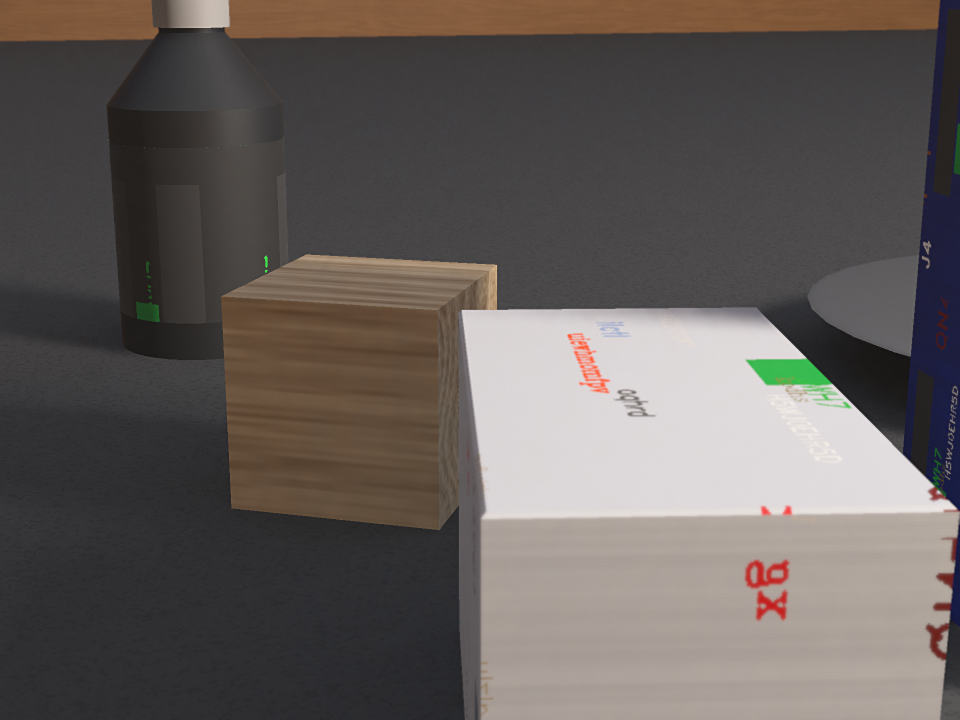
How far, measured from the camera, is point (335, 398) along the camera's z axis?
39.4cm

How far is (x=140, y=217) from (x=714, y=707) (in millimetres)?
403

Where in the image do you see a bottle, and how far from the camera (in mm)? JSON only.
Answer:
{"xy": [193, 182], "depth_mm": 550}

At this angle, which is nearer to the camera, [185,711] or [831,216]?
[185,711]

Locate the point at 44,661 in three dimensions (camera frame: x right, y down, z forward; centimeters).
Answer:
(-9.8, 6.8, 32.1)

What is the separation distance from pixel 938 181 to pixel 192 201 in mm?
307

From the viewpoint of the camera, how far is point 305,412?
1.304ft

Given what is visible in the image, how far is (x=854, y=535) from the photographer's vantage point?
200 mm

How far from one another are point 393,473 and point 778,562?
0.205 m

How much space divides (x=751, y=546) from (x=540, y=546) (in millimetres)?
30

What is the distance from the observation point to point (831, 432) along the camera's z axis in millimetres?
232

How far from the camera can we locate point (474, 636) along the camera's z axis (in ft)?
0.753

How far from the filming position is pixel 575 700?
0.205m

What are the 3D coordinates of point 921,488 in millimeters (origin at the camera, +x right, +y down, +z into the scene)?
(64, 19, 207)

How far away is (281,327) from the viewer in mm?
393

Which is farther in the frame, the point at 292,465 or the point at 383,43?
the point at 383,43

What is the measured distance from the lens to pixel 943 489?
0.341m

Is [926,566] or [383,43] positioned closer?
[926,566]

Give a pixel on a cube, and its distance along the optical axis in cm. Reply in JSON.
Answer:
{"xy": [349, 387], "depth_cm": 39.2}
